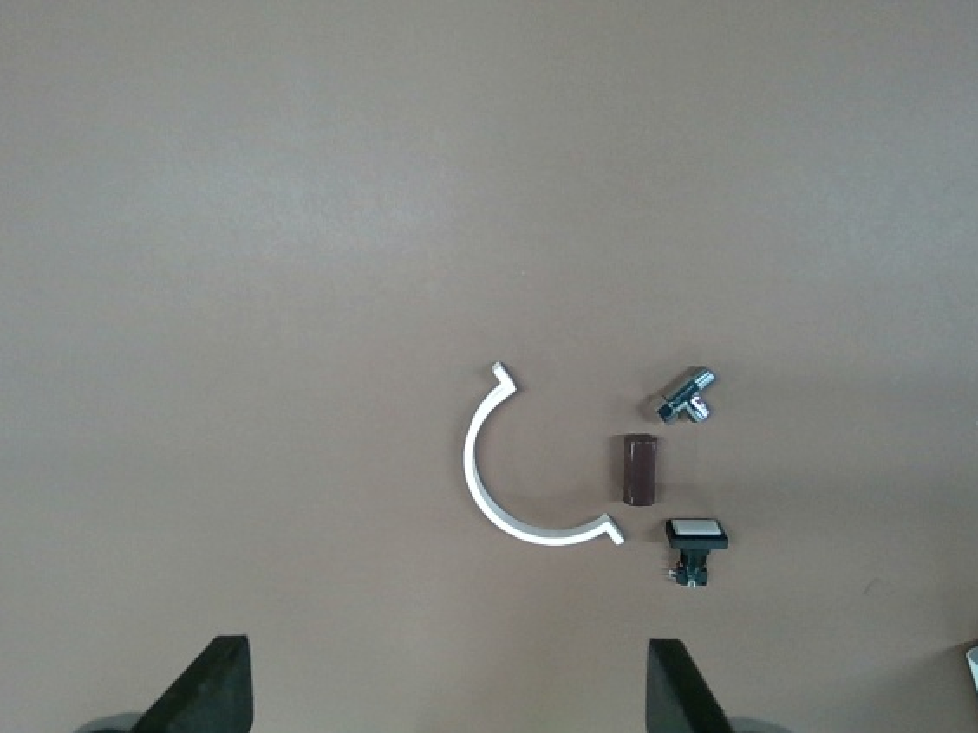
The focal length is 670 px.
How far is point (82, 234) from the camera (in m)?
0.606
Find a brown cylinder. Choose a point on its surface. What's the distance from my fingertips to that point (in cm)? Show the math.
Where the fingertips would meet: at (448, 677), depth ≈ 16.4 cm
Brown cylinder: at (642, 446), depth ≈ 59.4 cm
Forward = object depth − fingertip depth = 59.4 − 16.4 = 43.0 cm
Right of the fingertips ≈ 14.4 cm
Down from the fingertips ≈ -4.2 cm
Total distance = √(forward² + right² + down²) = √(43.0² + 14.4² + (-4.2)²) = 45.5 cm
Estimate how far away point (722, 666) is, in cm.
65.8
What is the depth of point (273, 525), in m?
0.654
